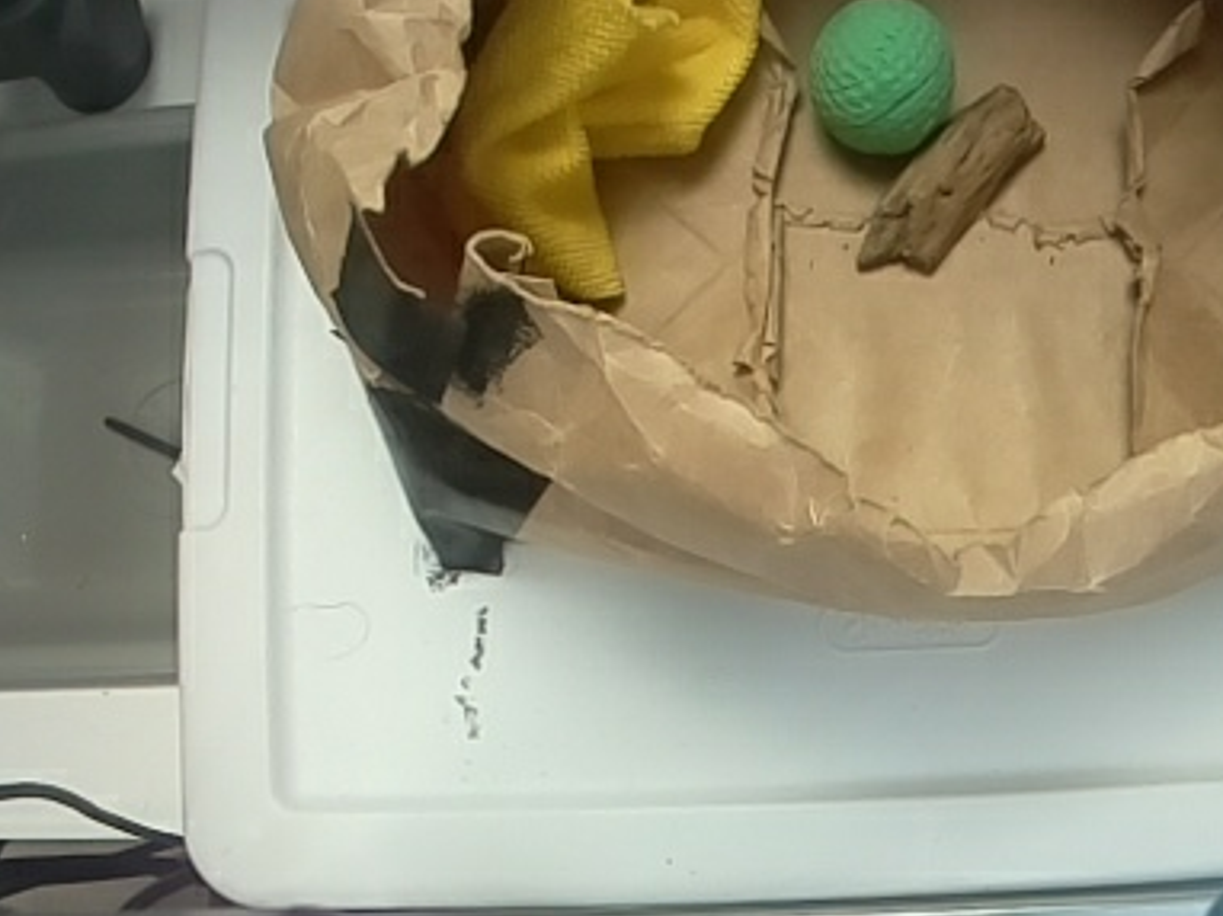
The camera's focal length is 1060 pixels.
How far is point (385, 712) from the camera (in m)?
0.295
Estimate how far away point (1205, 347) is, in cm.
29.4
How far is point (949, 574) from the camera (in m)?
0.159
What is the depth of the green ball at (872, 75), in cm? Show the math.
Actual size: about 3.8 cm
Opposite edges: (811, 75), (952, 75)
Apparent size = 952 - 811 = 141 px
Distance = focal length * actual size / apparent size = 1060 * 3.8 / 141 = 28.6 cm
